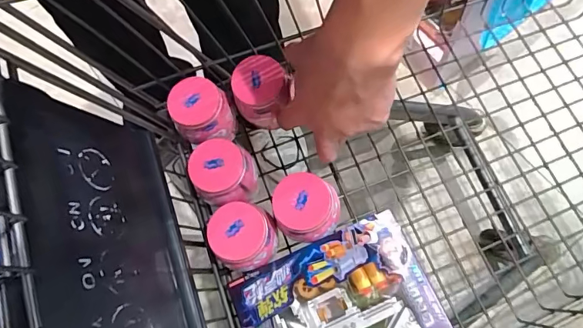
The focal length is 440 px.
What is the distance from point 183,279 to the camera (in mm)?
339

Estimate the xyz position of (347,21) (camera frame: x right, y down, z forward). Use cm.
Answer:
(3.5, -8.9, 27.6)

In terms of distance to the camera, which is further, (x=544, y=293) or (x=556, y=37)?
(x=544, y=293)

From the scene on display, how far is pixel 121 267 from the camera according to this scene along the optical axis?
11.53 inches

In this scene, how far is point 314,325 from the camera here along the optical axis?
40.6cm

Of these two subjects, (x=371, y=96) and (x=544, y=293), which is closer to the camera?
(x=371, y=96)

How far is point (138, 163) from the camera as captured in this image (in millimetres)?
359

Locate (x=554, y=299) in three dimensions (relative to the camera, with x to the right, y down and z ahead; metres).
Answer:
(0.475, 0.245, 0.791)

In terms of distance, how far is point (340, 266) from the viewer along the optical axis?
0.412 meters

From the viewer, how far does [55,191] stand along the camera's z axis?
0.275 m

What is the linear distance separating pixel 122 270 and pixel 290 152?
1.995 ft

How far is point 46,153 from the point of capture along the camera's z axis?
0.927 ft

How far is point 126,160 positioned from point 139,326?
129mm

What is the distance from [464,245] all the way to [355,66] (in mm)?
643

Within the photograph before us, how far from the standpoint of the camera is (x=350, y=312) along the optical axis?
408 mm

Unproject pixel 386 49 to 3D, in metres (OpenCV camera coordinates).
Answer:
(0.061, -0.073, 0.282)

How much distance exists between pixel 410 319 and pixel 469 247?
486 mm

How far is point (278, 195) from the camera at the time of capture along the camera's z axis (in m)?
0.411

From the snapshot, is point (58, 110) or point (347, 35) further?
point (58, 110)

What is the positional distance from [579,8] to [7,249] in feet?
1.927

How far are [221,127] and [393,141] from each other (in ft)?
1.715

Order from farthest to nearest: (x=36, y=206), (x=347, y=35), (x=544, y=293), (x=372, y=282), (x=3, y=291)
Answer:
(x=544, y=293), (x=372, y=282), (x=347, y=35), (x=36, y=206), (x=3, y=291)

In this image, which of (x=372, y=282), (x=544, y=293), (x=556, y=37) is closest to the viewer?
(x=372, y=282)
